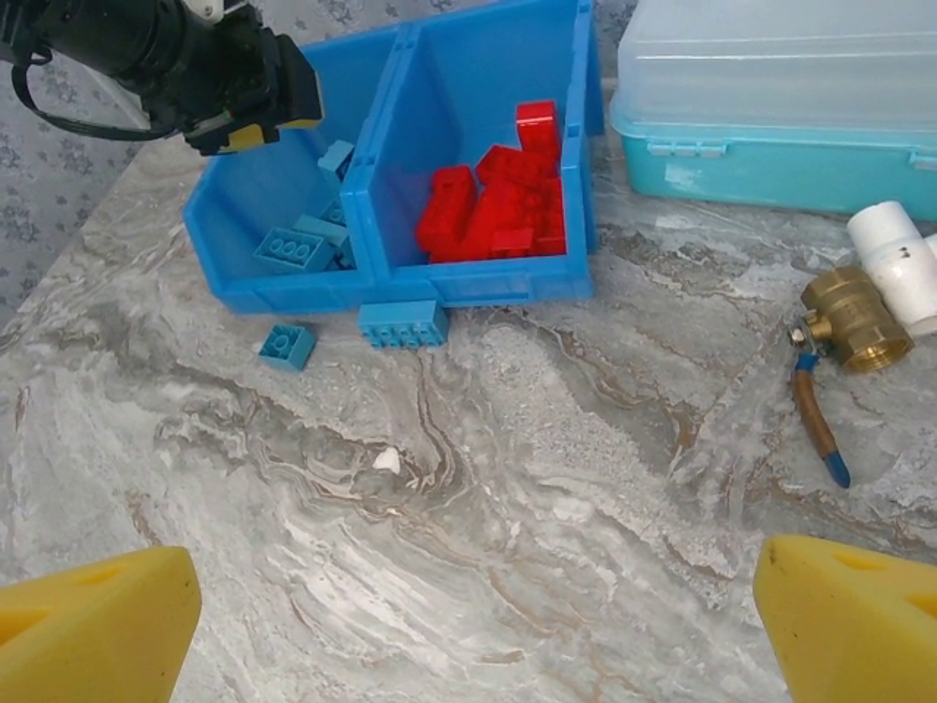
**Tell me whether the jaws would still fall short of the white fitting located at (896, 257) once pushed 0.5m along their axis.
Options: No | Yes**
No

**how far left or right do the fingers have to go to be in line with the blue tray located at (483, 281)**
Right 0.009m

**How much should the hand move in the plane normal to the approach direction to point right at the pale lidded case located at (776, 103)?
Options: right 0.187m, then down 0.062m | left 0.187m, then up 0.062m | left 0.187m, then down 0.062m | right 0.187m, then up 0.062m**
right 0.187m, then up 0.062m

**The gripper tips — how far from the short blue brick located at (287, 344)?
Options: 0.399m | 0.635m | 1.010m**
0.399m

**In order to align with the long blue brick located at (404, 322), should the arm translate left or right?
Options: left | right**
left

**distance gripper fingertips→the brass fitting located at (846, 334)?
Options: 3.268m | 1.503m | 0.318m | 0.691m**
0.318m

